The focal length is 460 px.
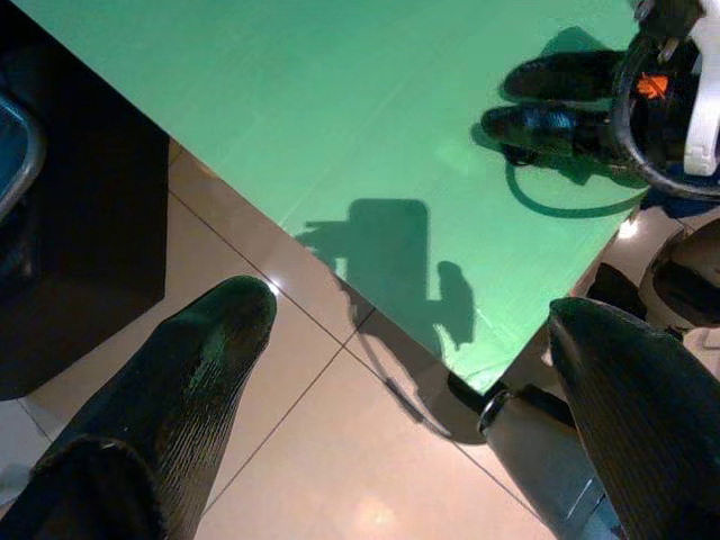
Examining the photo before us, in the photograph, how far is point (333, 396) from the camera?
80.0 centimetres

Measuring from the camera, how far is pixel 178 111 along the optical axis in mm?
308

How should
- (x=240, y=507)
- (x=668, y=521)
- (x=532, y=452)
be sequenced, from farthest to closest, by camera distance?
(x=240, y=507) → (x=532, y=452) → (x=668, y=521)

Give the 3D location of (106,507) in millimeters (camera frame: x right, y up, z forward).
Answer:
(-33, -29, 57)

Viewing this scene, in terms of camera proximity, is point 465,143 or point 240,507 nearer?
point 465,143

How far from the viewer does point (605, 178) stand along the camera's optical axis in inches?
10.30

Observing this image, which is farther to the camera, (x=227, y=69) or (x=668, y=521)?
(x=227, y=69)

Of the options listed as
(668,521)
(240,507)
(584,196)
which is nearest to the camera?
(668,521)

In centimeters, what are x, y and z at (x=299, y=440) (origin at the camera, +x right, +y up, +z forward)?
(-11.8, -28.5, 80.0)

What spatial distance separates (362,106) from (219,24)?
12.7cm

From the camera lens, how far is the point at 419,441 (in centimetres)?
76.6

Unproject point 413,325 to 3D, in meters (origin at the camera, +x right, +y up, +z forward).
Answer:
(0.028, -0.027, 0.266)

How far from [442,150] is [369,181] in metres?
0.05

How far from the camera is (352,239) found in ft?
0.92

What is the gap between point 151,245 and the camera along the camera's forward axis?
84.1 cm

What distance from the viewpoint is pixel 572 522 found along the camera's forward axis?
0.922 ft

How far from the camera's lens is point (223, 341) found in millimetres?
77

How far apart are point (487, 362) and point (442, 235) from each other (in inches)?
3.08

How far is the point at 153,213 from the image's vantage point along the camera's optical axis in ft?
2.78

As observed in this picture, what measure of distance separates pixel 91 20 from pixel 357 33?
0.20 meters

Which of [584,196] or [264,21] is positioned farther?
[264,21]

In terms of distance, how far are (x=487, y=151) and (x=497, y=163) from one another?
0.033 ft

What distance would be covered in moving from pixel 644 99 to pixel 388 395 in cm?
67.1
